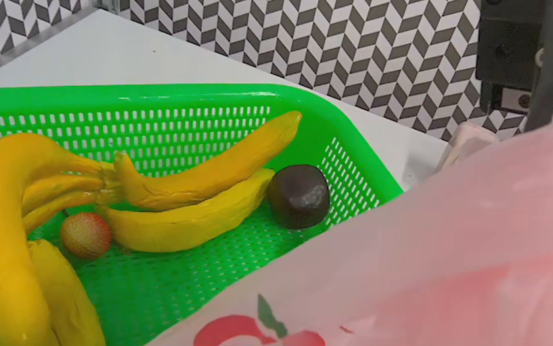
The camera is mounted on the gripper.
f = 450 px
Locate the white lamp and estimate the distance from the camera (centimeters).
No white lamp in view, so I can't say.

Report the point-to-point distance between the point at (x=85, y=135) and the small red fruit at (x=84, y=235).
9 centimeters

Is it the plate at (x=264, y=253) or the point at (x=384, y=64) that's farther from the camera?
I can't see the plate here.

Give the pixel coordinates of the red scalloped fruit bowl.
No red scalloped fruit bowl in view, so I can't say.

